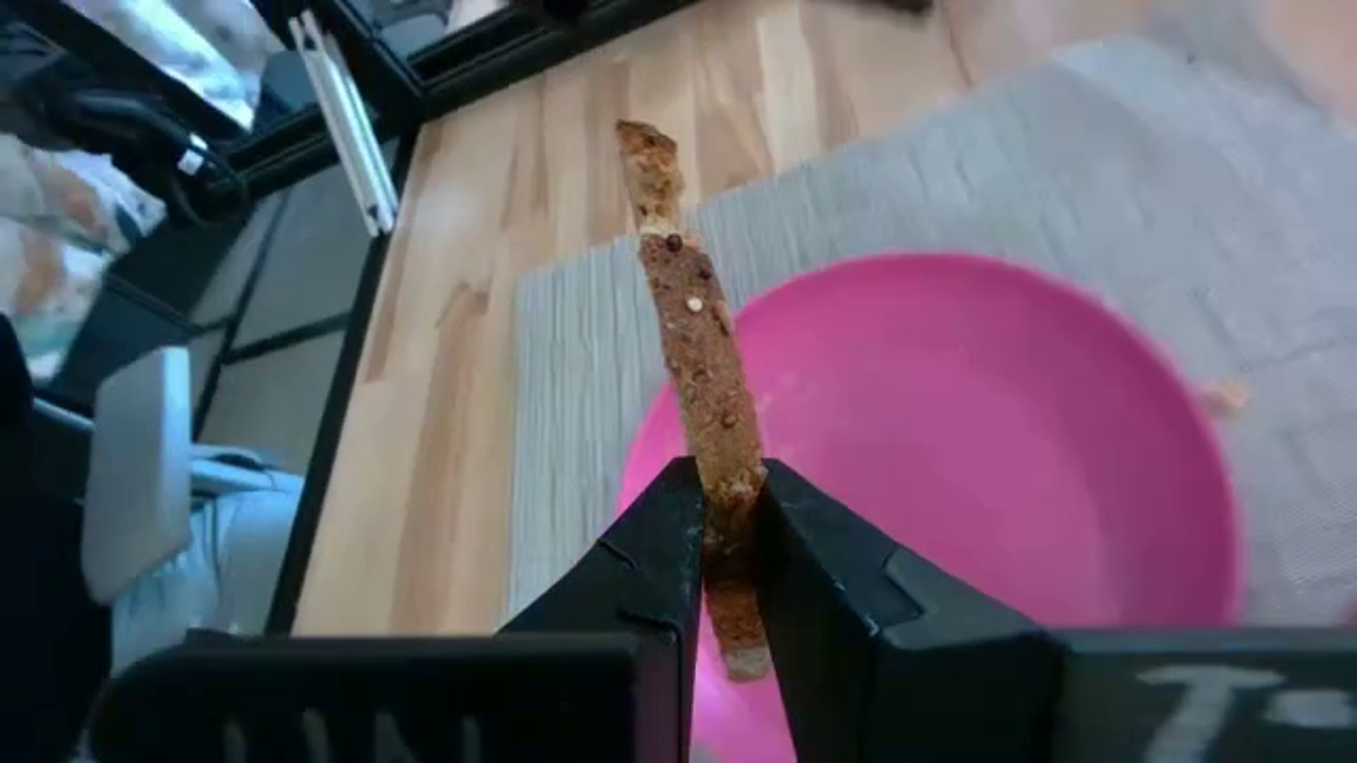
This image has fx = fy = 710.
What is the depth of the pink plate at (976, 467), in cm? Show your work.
Actual size ~ 17.3 cm
Edge pixels: (774, 290), (1239, 564)
Size in pixels = sqrt((1239 - 774)**2 + (564 - 290)**2) = 540 px
Depth = focal length * actual size / size in pixels = 710 * 17.3 / 540 = 22.7 cm
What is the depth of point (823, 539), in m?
0.08
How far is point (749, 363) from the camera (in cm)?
29.2
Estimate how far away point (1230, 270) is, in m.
0.24
